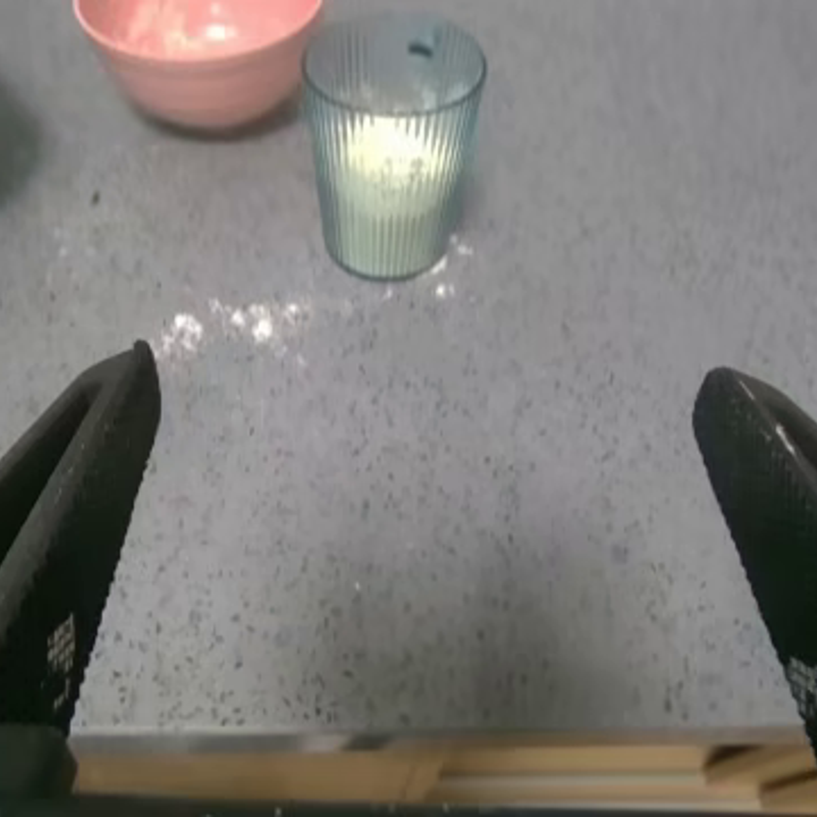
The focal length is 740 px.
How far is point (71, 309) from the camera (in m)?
0.395
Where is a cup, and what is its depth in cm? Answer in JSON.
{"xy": [393, 148], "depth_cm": 33.2}
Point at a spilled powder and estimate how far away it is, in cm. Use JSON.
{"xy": [239, 325], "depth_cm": 38.9}
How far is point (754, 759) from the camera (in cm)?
27.3
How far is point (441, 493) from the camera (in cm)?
33.4
